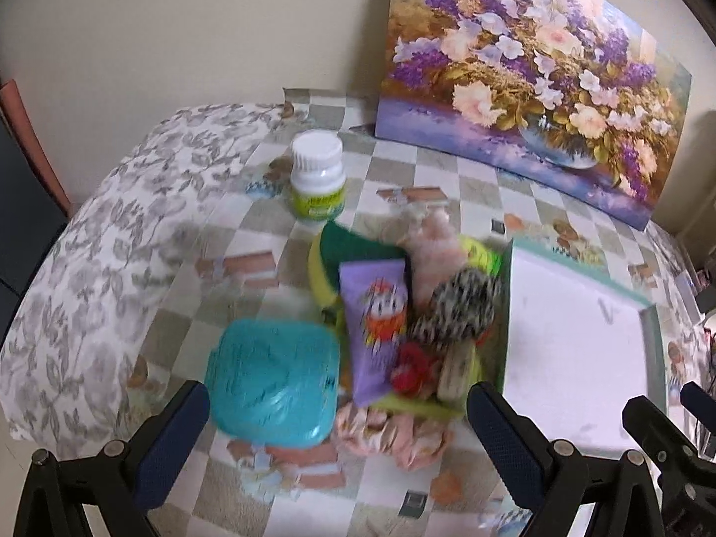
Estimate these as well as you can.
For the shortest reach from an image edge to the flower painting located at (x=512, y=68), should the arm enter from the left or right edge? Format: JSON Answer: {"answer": "right"}
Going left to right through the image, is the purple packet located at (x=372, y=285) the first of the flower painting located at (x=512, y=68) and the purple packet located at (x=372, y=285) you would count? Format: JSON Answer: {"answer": "yes"}
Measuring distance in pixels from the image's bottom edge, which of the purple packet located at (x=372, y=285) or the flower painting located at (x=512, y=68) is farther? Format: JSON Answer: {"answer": "the flower painting"}
